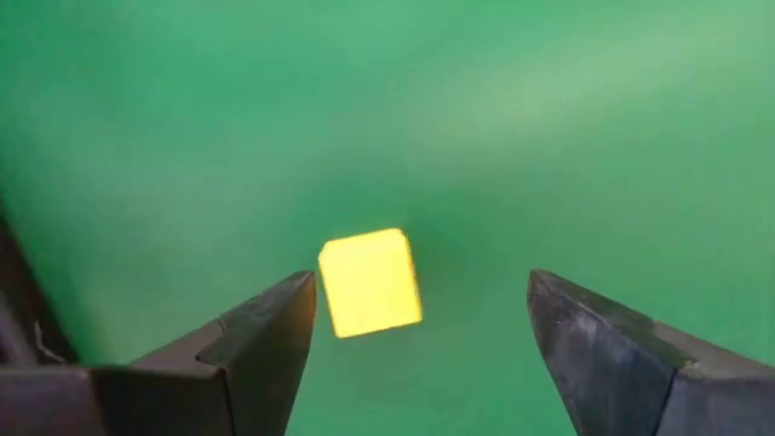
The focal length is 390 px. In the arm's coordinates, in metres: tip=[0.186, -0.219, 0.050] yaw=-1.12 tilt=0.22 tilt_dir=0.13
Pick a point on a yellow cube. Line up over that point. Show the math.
Yellow cube: pixel (369, 281)
Going straight down, the gripper lands at: (413, 263)
Error right in the picture ≈ -0.015 m
Error up in the picture ≈ -0.006 m
Picture right, in the arm's axes = (cos(yaw), sin(yaw)) = (cos(-1.12), sin(-1.12)) = (0.436, -0.900)
Picture up, in the arm's axes = (-sin(yaw), cos(yaw)) = (0.900, 0.436)
Move = error right × picture right + error up × picture up = -0.015 × (0.436, -0.900) + (-0.006) × (0.900, 0.436) = (-0.012, 0.011) m
Target = tip + move = (0.186, -0.219) + (-0.012, 0.011) = (0.174, -0.208) m
Distance to move = √((-0.012)² + 0.011²) = 0.016 m
Already lined up (within 0.02 m)? 0.016 < 0.02, so yes
